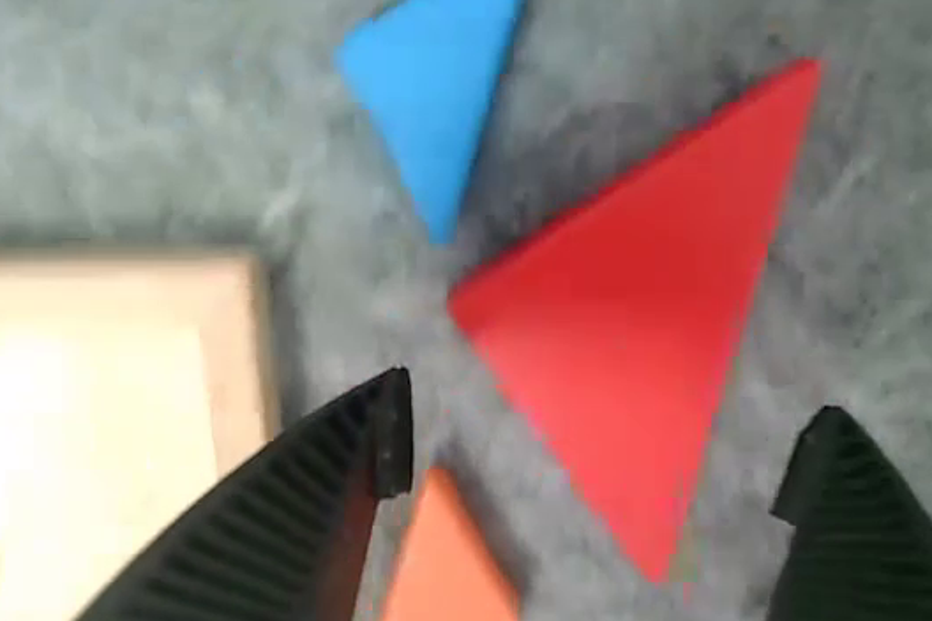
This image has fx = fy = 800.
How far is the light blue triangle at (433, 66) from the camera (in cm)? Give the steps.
Actual size ≈ 2.5 cm
Endpoints: (344, 39), (496, 85)
Size in the image = √((496 - 344)² + (85 - 39)²) = 159 px
Distance from the camera = focal length × actual size / size in the image = 800 × 2.5 / 159 = 12.6 cm
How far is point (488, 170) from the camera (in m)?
0.140
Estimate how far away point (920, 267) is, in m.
0.142
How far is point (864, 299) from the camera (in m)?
0.144
